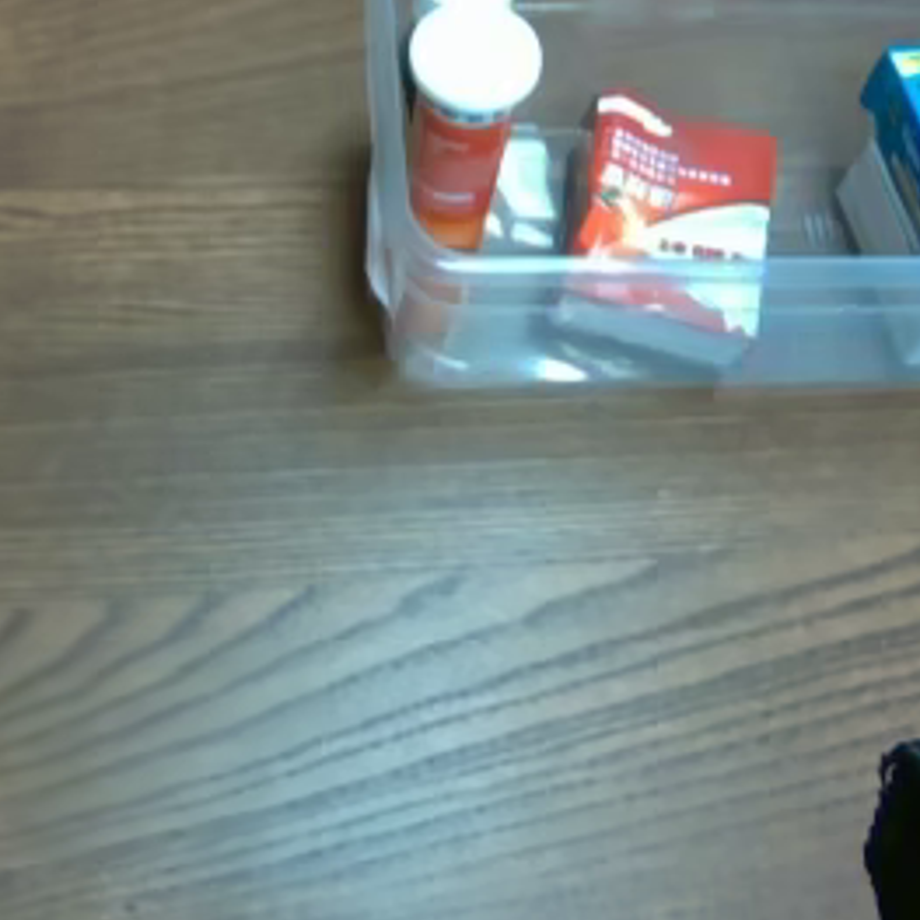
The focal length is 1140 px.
Q1. From the camera's view, to reach the container at pixel (736, 22), which way must the white cap at pixel (473, 47) travel horizontally?
A1. right

Q2. The gripper's maximum opening is 2 cm. Is the white cap at pixel (473, 47) narrow enough to go between the fingers?
A2. no

